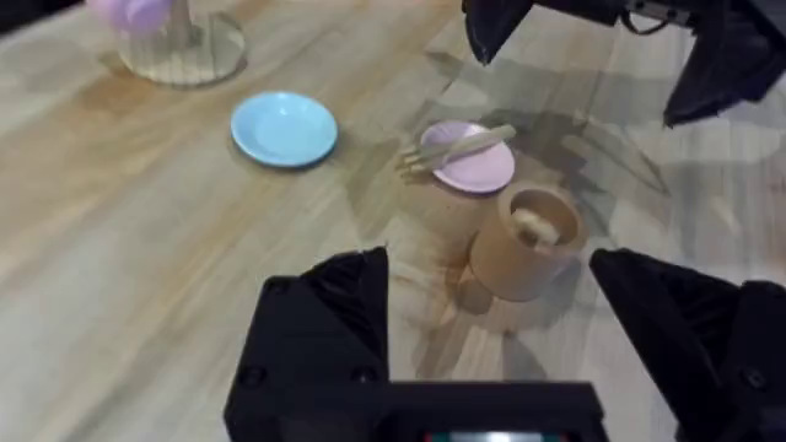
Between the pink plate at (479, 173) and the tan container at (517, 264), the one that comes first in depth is the tan container.
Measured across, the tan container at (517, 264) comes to 5.6 centimetres.
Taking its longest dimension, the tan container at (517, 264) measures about 8.1 centimetres.
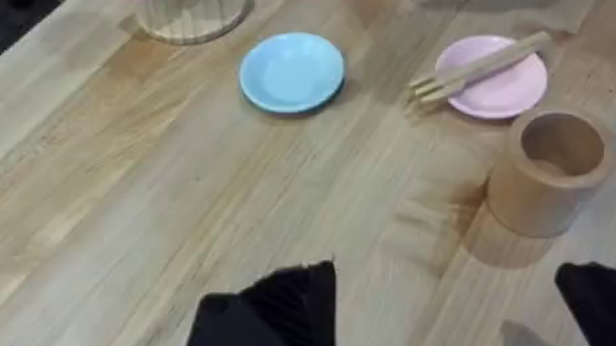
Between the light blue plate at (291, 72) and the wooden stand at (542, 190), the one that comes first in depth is the wooden stand.
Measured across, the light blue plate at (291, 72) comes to 7.9 centimetres.
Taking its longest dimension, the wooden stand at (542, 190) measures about 7.6 centimetres.
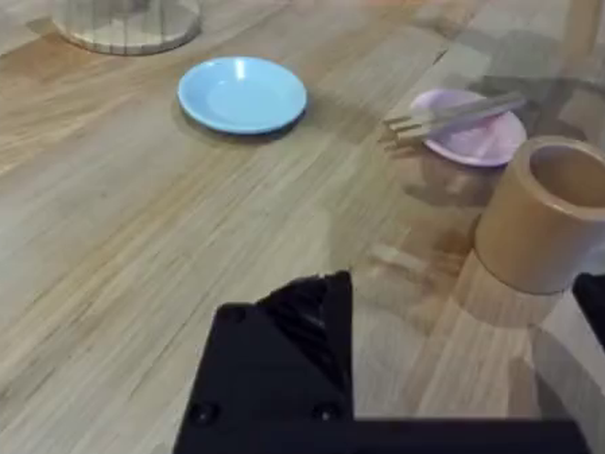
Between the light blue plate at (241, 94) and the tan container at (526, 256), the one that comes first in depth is the tan container.
